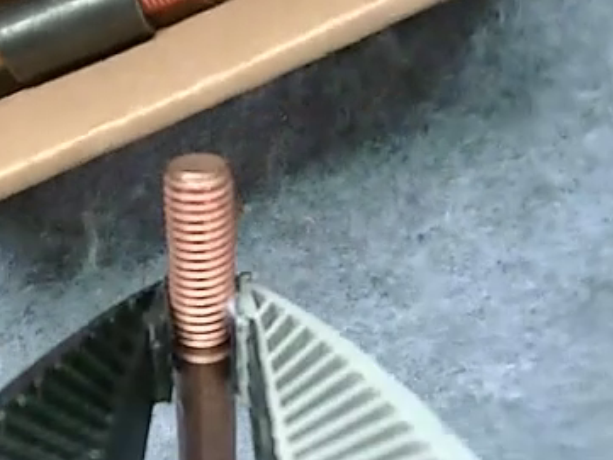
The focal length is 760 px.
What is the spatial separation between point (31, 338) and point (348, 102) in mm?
101

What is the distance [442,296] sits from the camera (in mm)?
197

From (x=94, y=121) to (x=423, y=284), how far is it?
3.79 inches

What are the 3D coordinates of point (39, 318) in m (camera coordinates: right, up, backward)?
(-0.068, -0.023, -0.192)

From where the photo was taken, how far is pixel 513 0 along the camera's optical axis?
0.609 ft

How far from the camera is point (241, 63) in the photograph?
13.3 cm

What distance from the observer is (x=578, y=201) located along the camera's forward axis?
0.195 m

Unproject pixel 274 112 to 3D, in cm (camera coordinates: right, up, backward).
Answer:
(-0.8, 2.9, -18.8)

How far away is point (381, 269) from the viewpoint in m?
0.195

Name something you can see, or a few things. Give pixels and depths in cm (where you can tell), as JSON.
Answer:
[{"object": "copper bolt", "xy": [199, 275]}, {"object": "cardboard box", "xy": [241, 56], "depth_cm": 13.7}]

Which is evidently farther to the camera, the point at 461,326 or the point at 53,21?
the point at 461,326

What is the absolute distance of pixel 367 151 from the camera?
7.49 inches

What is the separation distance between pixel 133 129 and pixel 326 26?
0.127ft

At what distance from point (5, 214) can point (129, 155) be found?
3.5 centimetres

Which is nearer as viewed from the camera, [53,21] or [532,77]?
[53,21]

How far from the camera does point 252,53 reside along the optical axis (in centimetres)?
13.5

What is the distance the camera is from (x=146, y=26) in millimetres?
168
